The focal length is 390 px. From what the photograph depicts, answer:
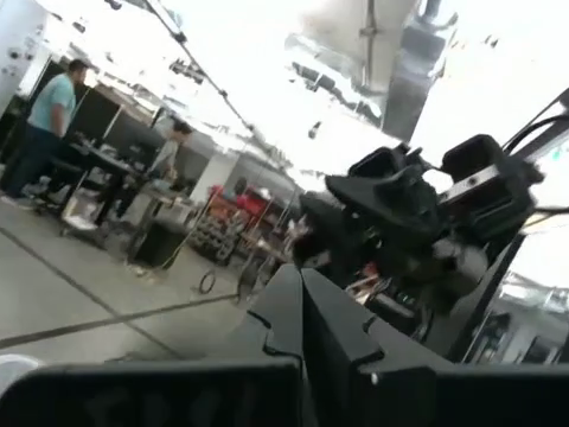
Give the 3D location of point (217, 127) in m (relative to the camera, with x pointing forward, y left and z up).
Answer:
(5.110, 0.901, 1.147)

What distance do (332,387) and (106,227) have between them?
499.9 centimetres

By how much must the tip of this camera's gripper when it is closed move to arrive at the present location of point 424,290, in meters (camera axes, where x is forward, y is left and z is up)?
(0.216, -0.112, -0.044)

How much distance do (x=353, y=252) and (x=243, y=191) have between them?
4.962m

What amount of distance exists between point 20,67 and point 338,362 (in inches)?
245.08

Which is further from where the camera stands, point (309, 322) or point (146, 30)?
point (146, 30)

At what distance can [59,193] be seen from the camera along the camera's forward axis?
433.3 centimetres

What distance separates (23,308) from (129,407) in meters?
3.037

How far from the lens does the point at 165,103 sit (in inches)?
197.30

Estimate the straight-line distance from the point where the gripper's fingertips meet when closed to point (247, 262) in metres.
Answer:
5.220

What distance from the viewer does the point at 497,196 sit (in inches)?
10.55

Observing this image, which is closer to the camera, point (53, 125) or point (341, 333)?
point (341, 333)

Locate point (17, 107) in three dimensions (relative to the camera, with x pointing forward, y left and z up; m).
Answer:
(4.988, 3.603, 1.429)

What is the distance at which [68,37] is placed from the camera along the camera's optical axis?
491.3 cm

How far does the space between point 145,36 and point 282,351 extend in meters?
5.705

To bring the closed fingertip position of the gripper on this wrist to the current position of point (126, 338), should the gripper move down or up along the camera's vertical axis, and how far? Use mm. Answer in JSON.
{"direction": "down", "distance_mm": 900}

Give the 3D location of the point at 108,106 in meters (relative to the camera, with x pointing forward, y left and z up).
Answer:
(4.583, 2.149, 1.307)

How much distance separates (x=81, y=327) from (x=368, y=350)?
9.882ft

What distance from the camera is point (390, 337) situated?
67 mm

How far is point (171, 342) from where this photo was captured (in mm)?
3016

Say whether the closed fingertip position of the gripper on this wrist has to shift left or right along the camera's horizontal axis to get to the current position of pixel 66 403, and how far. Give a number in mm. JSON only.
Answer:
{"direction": "left", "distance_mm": 26}

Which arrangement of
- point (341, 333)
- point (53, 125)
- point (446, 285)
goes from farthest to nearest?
point (53, 125) → point (446, 285) → point (341, 333)

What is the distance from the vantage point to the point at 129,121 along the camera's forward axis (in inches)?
183.48

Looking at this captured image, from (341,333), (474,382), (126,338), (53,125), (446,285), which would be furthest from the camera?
(53,125)

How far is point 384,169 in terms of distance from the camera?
0.337m

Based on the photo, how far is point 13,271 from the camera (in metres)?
2.842

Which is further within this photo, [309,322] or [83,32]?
[83,32]
